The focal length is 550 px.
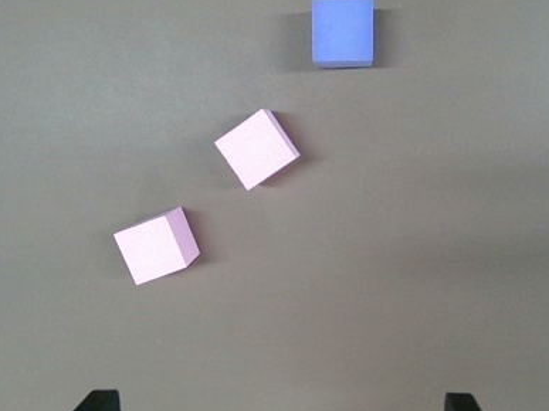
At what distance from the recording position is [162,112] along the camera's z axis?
0.63m

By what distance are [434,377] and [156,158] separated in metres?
0.41

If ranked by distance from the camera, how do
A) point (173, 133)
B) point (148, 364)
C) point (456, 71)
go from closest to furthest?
point (456, 71) → point (173, 133) → point (148, 364)

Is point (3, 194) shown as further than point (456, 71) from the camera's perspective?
Yes

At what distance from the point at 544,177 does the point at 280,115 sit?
11.84 inches

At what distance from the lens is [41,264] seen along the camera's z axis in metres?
0.68

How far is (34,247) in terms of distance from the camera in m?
0.67

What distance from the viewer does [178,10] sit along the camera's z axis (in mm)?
611

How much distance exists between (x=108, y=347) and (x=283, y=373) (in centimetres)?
21.5

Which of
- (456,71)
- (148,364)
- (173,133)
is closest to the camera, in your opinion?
(456,71)

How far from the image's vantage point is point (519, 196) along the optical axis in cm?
59.4

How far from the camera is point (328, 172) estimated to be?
617 mm

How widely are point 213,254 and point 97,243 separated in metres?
0.14

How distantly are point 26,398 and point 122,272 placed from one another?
21.4cm

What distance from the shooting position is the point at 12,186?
2.183ft

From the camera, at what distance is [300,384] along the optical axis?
65.9 centimetres

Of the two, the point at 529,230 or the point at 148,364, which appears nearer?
the point at 529,230

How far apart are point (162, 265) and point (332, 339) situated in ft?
0.71

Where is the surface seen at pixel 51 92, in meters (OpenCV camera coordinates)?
(-0.251, -0.127, 0.643)

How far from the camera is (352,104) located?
1.978 feet

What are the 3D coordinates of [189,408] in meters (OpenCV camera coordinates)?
(-0.104, 0.252, 0.682)

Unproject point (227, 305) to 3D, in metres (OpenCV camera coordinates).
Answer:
(-0.055, 0.119, 0.655)

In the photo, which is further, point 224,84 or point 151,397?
point 151,397
